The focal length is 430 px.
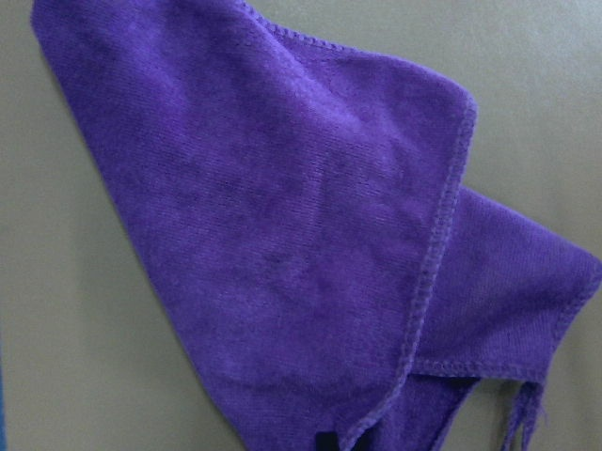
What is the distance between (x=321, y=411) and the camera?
0.156 m

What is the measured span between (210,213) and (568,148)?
0.156m

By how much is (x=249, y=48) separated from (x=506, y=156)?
0.381 ft

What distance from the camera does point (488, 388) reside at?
17.9 cm

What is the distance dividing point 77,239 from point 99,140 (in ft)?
0.130

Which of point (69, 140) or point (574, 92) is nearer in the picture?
point (69, 140)

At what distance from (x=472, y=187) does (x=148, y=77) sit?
13.7 centimetres

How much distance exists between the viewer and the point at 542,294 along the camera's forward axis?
171 millimetres

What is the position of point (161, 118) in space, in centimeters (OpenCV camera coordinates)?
(-5.1, -3.8, 15.9)

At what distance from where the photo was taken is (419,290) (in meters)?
0.155

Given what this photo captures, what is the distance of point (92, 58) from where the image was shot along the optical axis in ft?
0.516

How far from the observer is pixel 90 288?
16.8cm

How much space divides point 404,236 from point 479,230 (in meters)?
0.033

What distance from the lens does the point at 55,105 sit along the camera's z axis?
0.171m

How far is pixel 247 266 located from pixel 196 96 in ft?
0.216

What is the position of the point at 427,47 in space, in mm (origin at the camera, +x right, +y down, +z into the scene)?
(54, -76, 187)

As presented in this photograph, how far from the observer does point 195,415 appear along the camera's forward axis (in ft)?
0.553

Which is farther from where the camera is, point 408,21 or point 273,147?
point 408,21

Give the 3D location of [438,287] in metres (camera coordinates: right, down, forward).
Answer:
(0.052, 0.024, 0.166)

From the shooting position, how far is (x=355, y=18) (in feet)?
0.605

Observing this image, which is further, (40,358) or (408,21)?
(408,21)
